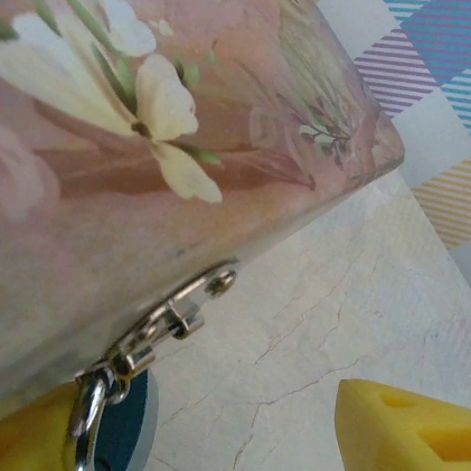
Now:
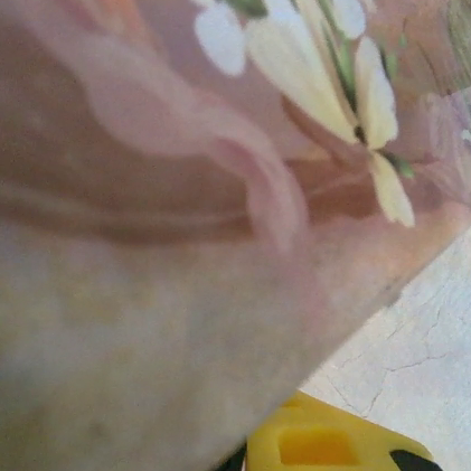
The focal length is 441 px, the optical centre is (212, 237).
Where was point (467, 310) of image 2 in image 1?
[382, 301]
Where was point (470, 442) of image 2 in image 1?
hidden
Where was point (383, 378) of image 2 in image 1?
[252, 418]
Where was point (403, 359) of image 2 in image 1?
[286, 383]
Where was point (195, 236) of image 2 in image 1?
moved
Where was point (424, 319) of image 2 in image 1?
[317, 324]
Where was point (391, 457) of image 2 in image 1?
on the gripper
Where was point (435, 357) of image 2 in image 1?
[342, 367]
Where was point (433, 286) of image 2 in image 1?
[325, 283]
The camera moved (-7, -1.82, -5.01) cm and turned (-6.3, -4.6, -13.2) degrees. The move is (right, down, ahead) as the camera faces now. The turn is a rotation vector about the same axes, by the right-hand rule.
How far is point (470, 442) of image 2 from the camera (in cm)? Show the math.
Match in image 1: hidden, so can't triangulate
Depth by eye ~ 28.1 cm
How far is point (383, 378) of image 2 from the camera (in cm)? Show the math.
Match in image 1: (252, 418)
Lens distortion: small
With the camera's turn undone = (252, 418) rotated by (6.3, 4.6, 13.2) degrees = (250, 373)
Shift in x = 250 - 383 = -133 px
Pixels from centre = 250 - 212 = 38 px
Depth = (focal length * move right - pixels from centre * move ahead) / shift = (441 * (-7) - 38 * (-5.01)) / (-133) = (-3087 - (-190.38)) / (-133) = -2896.62 / (-133) = 21.8 cm
